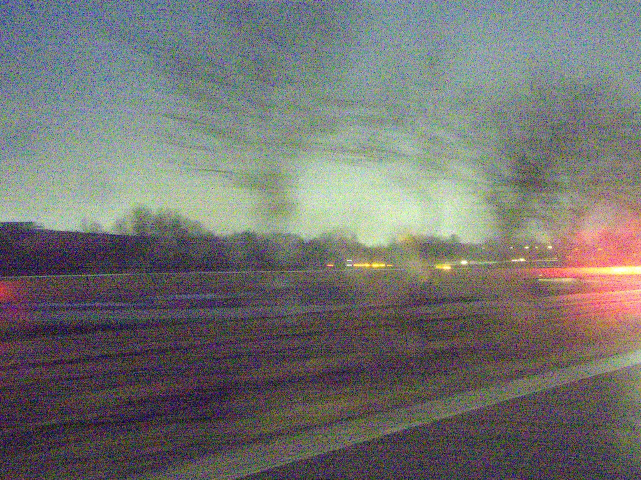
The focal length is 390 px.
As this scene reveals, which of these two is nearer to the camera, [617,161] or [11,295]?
[11,295]

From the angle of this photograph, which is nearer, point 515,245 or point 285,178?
point 285,178

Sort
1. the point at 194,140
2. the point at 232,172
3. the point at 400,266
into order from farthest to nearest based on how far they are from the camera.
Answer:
the point at 232,172
the point at 194,140
the point at 400,266

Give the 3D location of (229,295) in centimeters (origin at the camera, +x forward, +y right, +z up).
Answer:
(368, -85, -50)

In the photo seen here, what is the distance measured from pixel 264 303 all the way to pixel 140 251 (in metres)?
59.5

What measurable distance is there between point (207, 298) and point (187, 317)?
14.2 meters

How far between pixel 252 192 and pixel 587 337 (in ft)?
23.3

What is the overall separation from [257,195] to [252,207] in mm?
289

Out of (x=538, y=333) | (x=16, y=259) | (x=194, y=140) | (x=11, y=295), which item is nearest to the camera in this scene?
(x=11, y=295)

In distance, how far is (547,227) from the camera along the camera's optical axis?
18.2m

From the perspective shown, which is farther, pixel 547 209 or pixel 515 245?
pixel 547 209

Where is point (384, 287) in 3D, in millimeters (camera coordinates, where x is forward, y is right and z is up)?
(4712, 761, -540)

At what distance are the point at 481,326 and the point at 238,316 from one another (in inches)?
494

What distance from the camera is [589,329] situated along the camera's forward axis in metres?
7.01

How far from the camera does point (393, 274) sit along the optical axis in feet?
15.5

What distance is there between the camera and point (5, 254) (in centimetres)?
5374

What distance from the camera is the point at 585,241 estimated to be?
16789 mm

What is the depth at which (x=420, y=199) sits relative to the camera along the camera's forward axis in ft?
37.4

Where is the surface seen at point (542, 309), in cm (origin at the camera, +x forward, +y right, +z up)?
(590, 332, -100)

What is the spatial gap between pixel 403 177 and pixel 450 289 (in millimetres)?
5871

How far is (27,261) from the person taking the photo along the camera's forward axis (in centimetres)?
5302

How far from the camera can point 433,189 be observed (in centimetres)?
1099

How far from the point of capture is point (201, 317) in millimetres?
16862
